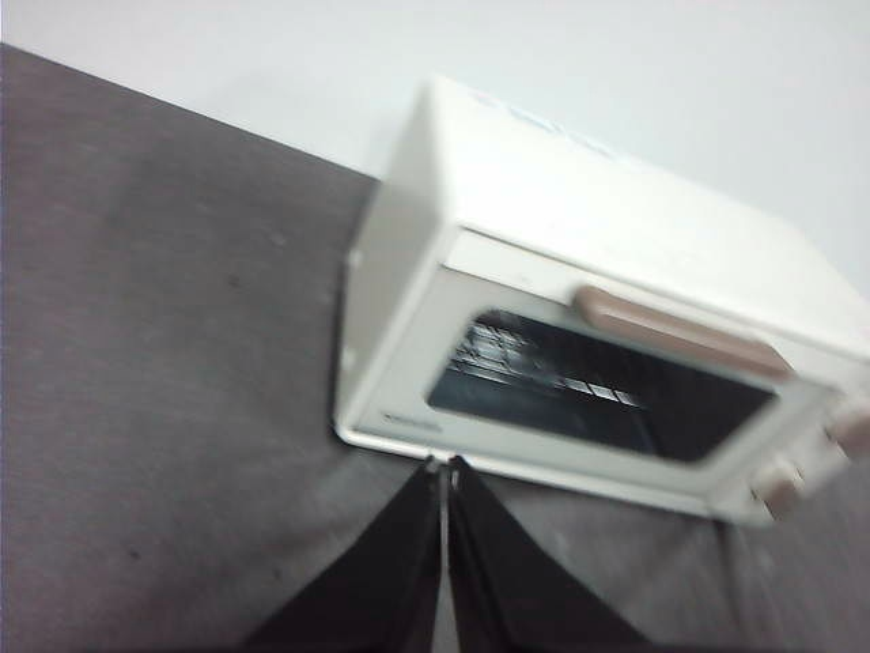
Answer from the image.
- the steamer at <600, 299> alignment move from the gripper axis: right: 7.8 cm, then down: 2.7 cm
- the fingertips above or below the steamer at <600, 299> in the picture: below
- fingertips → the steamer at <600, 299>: 21.3 cm
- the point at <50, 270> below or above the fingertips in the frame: above
